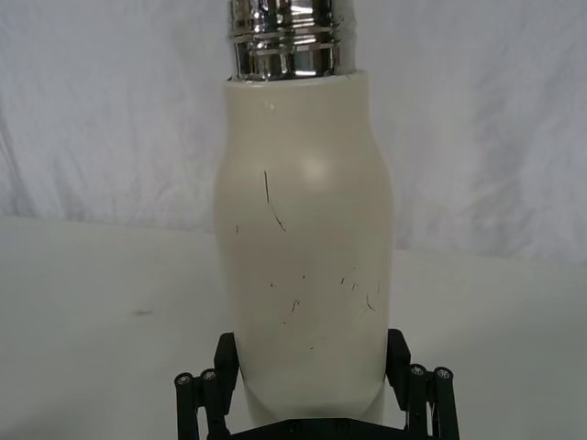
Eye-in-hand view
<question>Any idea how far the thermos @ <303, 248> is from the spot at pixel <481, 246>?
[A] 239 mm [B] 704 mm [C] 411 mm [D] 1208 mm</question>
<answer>C</answer>
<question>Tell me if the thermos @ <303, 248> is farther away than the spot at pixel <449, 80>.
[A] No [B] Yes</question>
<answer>A</answer>
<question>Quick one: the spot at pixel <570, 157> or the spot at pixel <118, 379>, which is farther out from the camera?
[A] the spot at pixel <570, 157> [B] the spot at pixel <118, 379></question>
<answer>A</answer>
